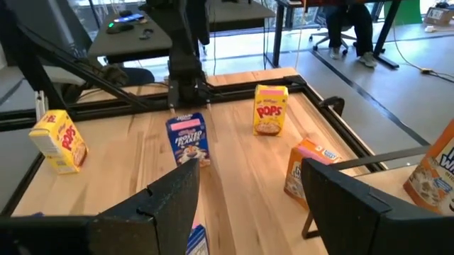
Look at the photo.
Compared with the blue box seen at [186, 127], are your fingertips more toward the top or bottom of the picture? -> bottom
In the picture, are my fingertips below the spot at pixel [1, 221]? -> no
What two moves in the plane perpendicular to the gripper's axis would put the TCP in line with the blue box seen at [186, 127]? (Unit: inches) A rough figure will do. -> 4 inches to the left, 4 inches down
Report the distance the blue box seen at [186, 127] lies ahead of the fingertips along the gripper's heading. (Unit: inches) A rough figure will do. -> 12 inches
